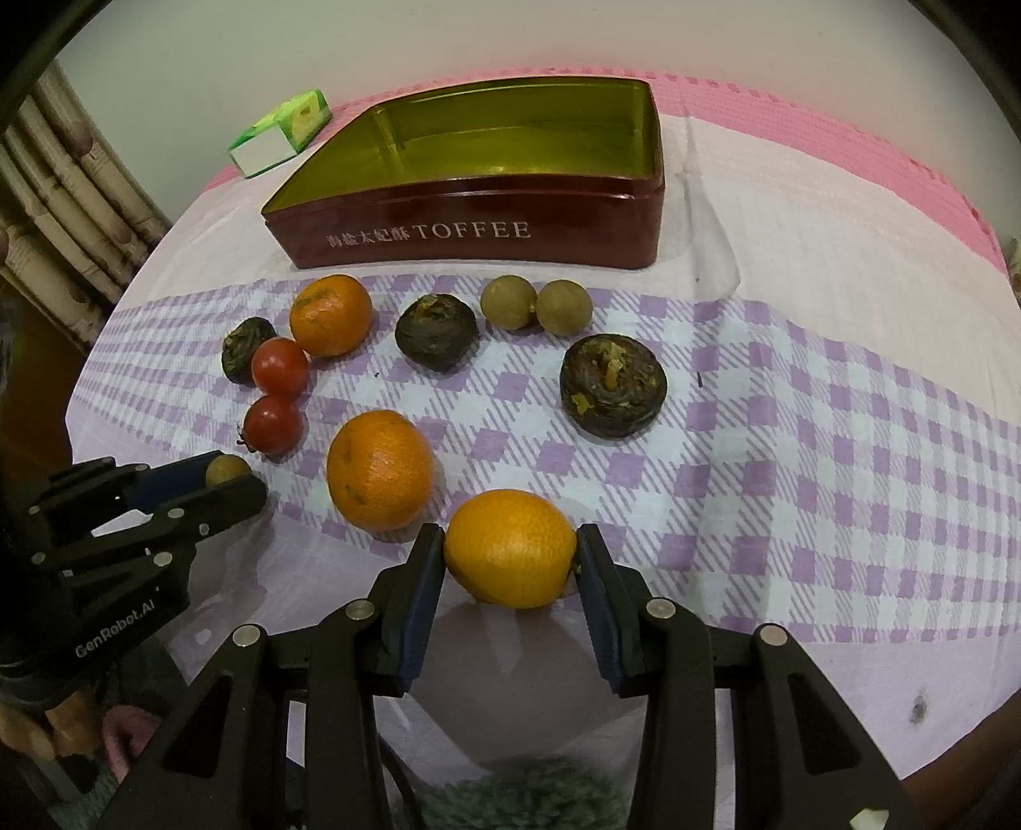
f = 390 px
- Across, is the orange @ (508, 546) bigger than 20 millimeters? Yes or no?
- yes
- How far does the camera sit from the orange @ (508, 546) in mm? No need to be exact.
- 100 millimeters
